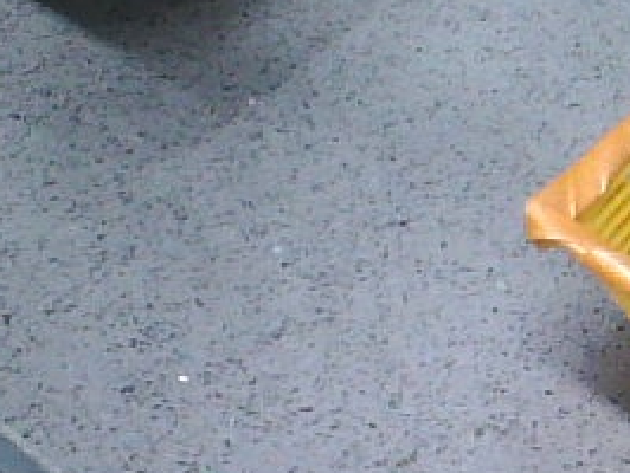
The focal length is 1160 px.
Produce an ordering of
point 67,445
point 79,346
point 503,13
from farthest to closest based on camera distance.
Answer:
point 503,13, point 79,346, point 67,445

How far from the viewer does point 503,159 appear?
0.445m

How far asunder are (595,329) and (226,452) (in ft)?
0.428

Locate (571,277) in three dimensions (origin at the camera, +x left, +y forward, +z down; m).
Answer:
(-0.090, 0.404, 0.014)

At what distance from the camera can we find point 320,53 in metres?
0.490

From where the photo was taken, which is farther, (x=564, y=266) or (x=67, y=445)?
(x=564, y=266)

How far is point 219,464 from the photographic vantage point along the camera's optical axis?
0.359m

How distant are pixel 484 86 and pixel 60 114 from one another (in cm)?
16.9

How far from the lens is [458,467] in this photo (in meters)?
0.355

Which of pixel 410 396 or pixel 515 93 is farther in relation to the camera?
pixel 515 93

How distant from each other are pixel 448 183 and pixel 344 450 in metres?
0.123

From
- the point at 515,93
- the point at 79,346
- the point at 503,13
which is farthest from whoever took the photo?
the point at 503,13

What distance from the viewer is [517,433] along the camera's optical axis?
0.362m

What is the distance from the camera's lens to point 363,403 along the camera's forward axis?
37.2 cm

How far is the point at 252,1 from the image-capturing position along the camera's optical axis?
51.4 cm

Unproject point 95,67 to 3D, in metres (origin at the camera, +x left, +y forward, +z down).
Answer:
(0.089, 0.489, -0.068)

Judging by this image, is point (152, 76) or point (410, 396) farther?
point (152, 76)

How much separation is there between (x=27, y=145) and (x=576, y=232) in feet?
0.769

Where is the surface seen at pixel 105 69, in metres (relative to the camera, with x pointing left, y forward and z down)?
(0.085, 0.488, -0.067)

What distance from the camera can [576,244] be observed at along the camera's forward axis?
312 mm

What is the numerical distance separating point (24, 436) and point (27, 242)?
83mm

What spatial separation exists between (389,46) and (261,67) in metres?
0.054

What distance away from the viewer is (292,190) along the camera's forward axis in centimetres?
43.8
